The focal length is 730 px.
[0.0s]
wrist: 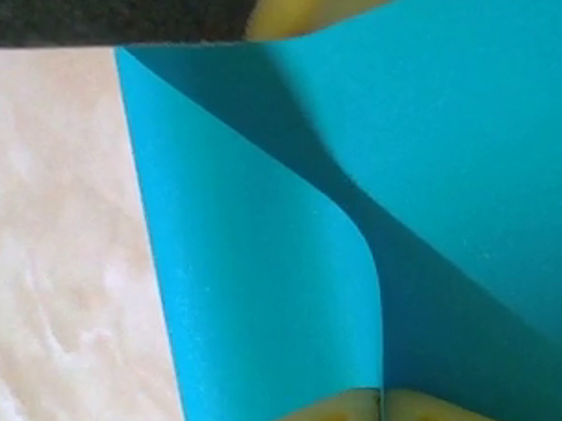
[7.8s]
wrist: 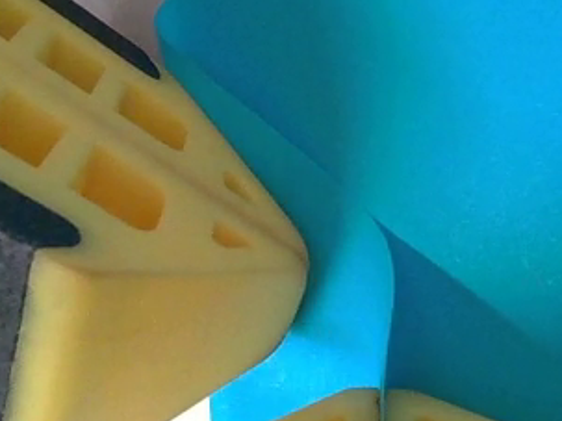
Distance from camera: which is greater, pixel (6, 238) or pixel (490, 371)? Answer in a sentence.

Of the pair pixel (6, 238) and pixel (490, 371), the one farther out is pixel (490, 371).

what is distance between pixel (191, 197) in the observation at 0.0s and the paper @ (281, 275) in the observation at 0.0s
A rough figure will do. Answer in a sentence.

The distance separating pixel (191, 197) in the observation at 0.0s and the paper @ (281, 275) in the observation at 0.0s is roughly 21 mm.

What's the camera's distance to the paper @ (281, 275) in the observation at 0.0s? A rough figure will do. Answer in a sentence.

The range from the camera to the paper @ (281, 275) in the observation at 0.0s is 109 mm.

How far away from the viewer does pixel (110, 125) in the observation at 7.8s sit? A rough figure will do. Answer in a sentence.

Pixel (110, 125) in the observation at 7.8s has a depth from the camera of 89 mm.

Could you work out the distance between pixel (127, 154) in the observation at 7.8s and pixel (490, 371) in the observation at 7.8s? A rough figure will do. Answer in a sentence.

In the real scene, pixel (127, 154) in the observation at 7.8s and pixel (490, 371) in the observation at 7.8s are separated by 50 mm, point to point.

